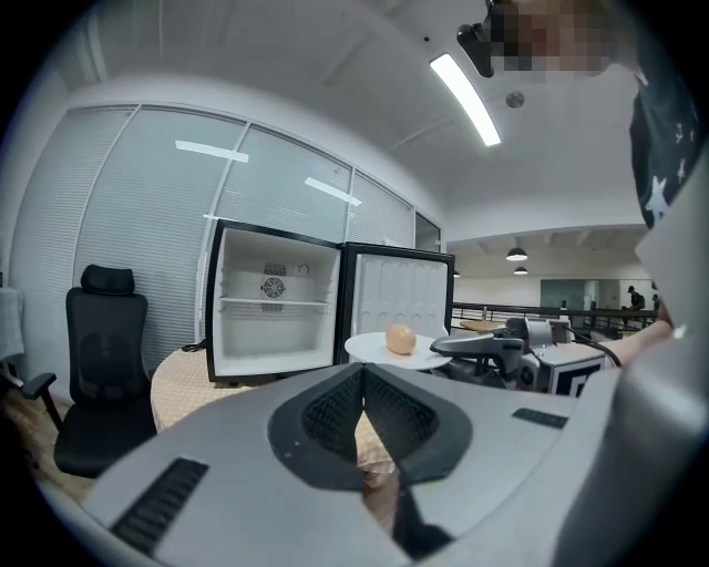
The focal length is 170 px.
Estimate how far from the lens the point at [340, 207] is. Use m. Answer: 1.494 metres
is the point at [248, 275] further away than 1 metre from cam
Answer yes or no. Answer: No
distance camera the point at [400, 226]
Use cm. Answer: 204.0 centimetres
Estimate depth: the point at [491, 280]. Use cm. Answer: 321.2 centimetres
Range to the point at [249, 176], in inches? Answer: 39.3 inches
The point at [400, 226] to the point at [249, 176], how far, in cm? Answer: 170.7 centimetres
